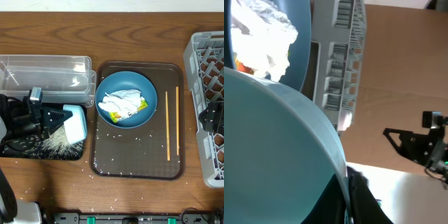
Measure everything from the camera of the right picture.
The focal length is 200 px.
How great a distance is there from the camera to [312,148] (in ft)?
0.382

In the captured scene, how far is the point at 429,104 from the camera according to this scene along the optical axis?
3.270 ft

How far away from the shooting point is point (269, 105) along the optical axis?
0.358 ft

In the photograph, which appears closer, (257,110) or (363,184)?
(363,184)

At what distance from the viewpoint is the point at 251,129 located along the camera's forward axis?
12.2 cm

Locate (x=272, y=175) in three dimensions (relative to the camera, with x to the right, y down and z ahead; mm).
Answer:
(-41, 41, 132)

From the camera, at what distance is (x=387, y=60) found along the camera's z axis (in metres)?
1.018

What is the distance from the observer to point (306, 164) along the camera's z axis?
123mm

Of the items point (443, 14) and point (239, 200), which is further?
point (443, 14)

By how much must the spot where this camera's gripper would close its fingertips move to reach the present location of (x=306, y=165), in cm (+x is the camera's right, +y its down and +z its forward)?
(-2.1, -0.2, 2.8)

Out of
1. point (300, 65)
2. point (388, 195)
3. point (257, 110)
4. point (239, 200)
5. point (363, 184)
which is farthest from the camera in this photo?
point (388, 195)

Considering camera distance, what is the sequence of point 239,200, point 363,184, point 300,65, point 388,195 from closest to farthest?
point 363,184 → point 239,200 → point 300,65 → point 388,195

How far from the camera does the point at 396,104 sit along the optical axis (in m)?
1.021

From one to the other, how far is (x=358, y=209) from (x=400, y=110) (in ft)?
3.323

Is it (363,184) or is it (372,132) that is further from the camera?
(372,132)

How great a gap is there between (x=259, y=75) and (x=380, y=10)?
0.949 metres

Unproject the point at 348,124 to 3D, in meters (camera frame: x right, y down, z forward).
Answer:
(0.039, 0.039, 0.616)

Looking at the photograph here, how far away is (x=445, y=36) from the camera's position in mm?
960

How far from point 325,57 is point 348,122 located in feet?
0.705

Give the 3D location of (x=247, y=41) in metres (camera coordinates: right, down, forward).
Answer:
(-0.084, -0.068, 0.196)

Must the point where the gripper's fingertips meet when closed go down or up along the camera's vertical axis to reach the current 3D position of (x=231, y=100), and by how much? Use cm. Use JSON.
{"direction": "up", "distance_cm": 4.0}

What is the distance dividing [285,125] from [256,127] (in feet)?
0.063

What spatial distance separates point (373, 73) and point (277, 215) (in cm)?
96.5

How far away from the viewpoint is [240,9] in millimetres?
199

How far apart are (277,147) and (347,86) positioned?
2.780 ft

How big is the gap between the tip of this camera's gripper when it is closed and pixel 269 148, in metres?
0.055

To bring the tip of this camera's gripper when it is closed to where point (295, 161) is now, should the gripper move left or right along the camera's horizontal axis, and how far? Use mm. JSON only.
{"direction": "left", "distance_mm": 28}
